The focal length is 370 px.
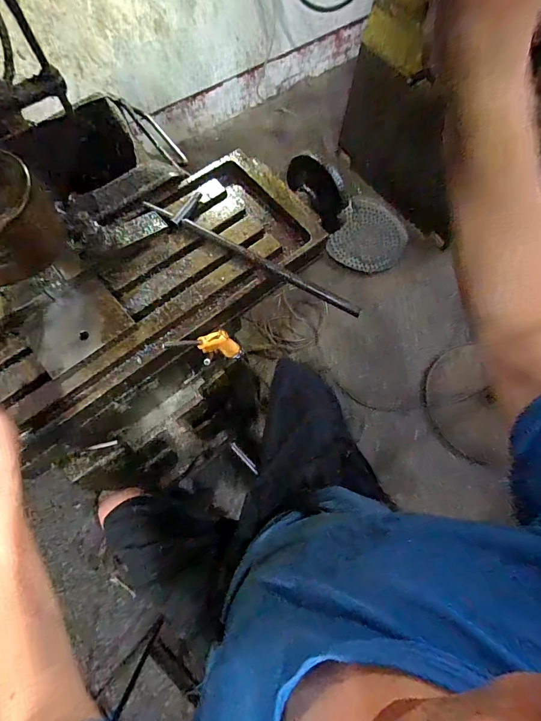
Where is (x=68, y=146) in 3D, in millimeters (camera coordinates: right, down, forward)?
(-352, -373, 637)

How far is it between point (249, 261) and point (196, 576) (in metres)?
0.51

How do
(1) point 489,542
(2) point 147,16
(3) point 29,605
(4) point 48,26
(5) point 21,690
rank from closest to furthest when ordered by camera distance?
1. (1) point 489,542
2. (5) point 21,690
3. (3) point 29,605
4. (4) point 48,26
5. (2) point 147,16

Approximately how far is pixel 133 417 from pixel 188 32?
1.60 meters

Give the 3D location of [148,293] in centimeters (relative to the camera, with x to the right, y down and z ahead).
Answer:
(-18.2, -10.0, 54.6)

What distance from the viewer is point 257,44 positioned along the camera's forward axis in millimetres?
1604

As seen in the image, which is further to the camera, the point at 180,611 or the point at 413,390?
the point at 413,390

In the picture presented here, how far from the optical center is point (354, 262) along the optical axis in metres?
1.66

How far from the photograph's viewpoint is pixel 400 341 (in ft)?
5.12

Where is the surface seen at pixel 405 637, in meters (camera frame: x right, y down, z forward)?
(0.078, 0.159, 0.210)

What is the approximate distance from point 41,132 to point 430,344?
134.5 cm

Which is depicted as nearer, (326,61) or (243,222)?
(243,222)

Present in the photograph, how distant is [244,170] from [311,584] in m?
0.62

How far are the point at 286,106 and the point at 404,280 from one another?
1.19m

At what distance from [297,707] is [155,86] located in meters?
1.95

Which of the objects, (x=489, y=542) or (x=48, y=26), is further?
(x=48, y=26)

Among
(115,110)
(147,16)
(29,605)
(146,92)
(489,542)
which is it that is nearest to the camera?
(489,542)

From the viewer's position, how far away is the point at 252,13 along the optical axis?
4.911 ft

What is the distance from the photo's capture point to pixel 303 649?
0.26m

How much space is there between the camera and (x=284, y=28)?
174.4 centimetres

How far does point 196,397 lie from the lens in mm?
673

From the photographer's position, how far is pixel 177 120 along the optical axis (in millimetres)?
1702

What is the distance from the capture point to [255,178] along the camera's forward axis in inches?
24.91
